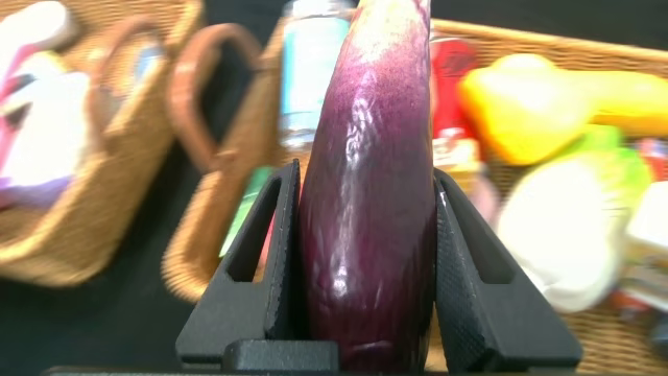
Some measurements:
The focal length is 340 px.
[request] Looking at this photo, what's the depth of point <138, 263>? Answer in centimeters. A rough figure will do. Just the number.
[reply] 29
[request] Which is the more faraway one, point <573, 192> or point <220, 309>?
[reply] point <573, 192>
[request] Point <372, 94> or point <229, 319>, which one's closer?
[reply] point <229, 319>
[request] Between point <583, 63> and point <97, 202>, which is nearer the lens?
[reply] point <97, 202>
[request] How much is the distance from point <583, 63> to point <372, 94>? Answer in centimeters. A rough figure will do. Just the number.
[reply] 33
